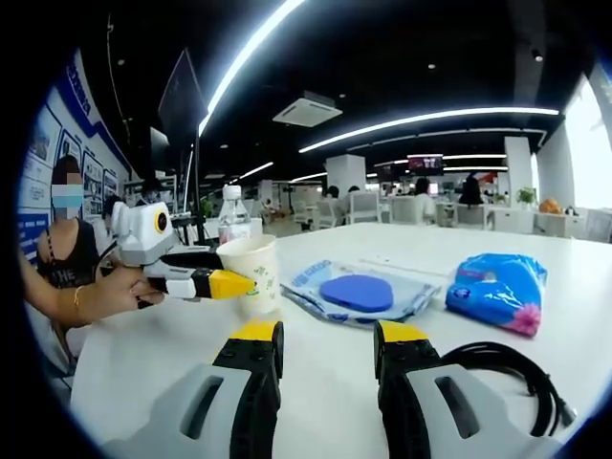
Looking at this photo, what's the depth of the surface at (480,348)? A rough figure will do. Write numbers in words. four inches
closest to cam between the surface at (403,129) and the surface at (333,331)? the surface at (333,331)
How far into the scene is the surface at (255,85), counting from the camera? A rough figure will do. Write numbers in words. ninety-three inches
